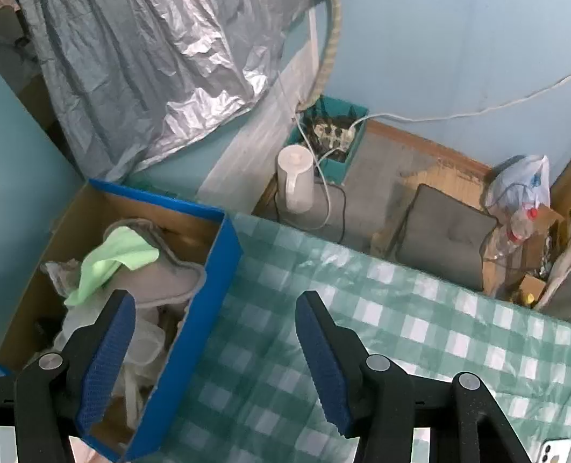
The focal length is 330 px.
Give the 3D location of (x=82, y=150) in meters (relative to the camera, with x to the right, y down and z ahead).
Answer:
(-0.296, -0.121, 0.412)

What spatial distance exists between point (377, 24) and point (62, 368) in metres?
1.253

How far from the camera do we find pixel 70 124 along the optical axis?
380 millimetres

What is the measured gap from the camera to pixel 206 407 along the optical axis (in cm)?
36.4

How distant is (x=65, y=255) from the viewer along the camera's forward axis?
388 millimetres

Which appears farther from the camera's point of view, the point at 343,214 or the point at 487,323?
the point at 343,214

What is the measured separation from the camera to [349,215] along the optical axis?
1282 mm

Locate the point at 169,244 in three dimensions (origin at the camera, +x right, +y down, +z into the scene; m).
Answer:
(-0.172, 0.020, 0.470)

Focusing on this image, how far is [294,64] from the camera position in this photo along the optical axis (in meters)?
1.106

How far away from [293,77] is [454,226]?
0.768m

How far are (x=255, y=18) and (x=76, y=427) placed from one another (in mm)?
800

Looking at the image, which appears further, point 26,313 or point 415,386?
point 26,313

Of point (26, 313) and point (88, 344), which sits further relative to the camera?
point (26, 313)

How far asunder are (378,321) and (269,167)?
0.931 meters

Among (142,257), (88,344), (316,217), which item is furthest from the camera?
(316,217)

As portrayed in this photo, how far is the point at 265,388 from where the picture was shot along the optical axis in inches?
14.80

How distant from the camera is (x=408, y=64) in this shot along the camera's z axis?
1.069 metres

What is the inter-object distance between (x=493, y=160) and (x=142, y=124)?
4.527 ft

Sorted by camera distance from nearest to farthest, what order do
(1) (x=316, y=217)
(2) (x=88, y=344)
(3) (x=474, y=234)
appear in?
1. (2) (x=88, y=344)
2. (3) (x=474, y=234)
3. (1) (x=316, y=217)

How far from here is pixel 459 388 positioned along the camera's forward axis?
0.075 m

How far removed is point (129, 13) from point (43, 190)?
1.027ft

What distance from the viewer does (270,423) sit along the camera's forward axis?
1.161 feet

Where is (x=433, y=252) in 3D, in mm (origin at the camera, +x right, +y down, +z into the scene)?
(446, 64, 920)
